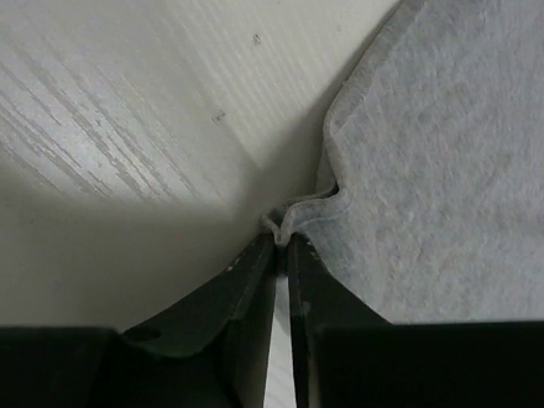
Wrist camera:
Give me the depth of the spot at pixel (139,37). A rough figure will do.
11 cm
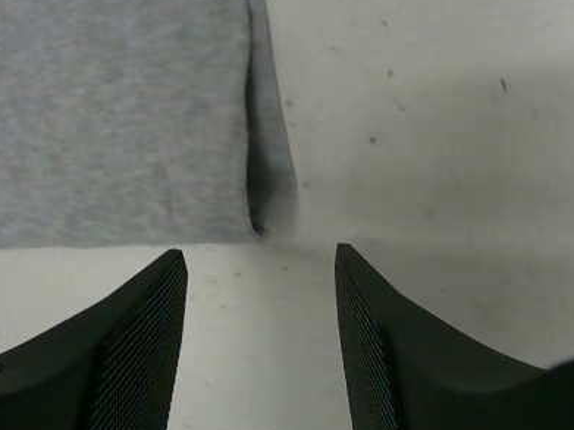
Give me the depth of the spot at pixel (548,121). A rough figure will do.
13 cm
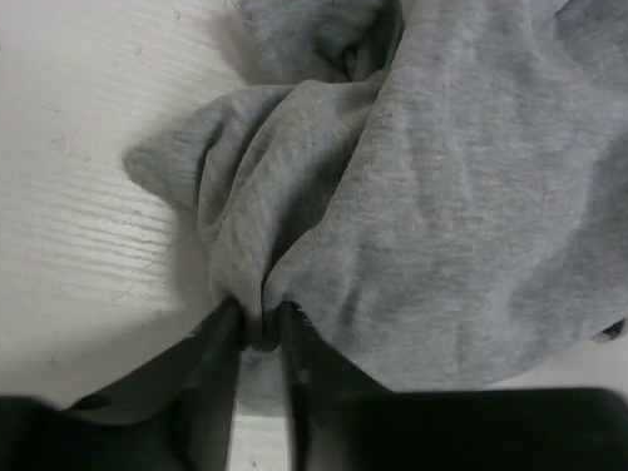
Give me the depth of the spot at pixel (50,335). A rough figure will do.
13 cm
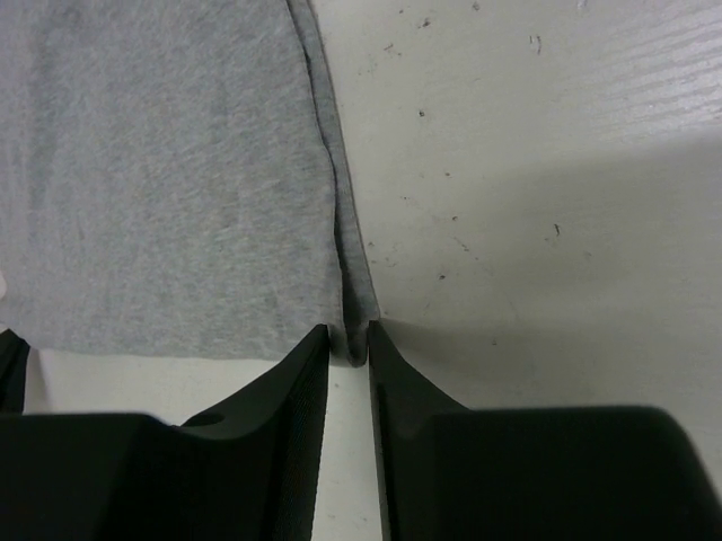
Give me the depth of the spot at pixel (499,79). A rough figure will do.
11 cm
